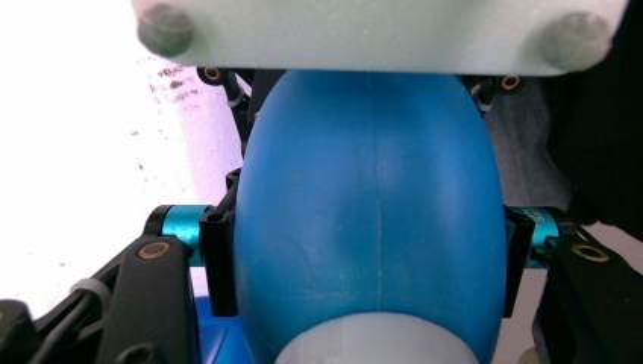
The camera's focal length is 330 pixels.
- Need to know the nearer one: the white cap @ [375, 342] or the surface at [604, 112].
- The white cap @ [375, 342] is the nearer one.
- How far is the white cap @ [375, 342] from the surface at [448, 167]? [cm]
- About 4 centimetres, straight-line.
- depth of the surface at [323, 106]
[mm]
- 71 millimetres.
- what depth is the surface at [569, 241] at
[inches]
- The depth is 3 inches.
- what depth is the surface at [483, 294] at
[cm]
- The surface at [483, 294] sits about 7 centimetres away.
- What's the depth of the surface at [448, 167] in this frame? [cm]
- The depth is 7 centimetres.
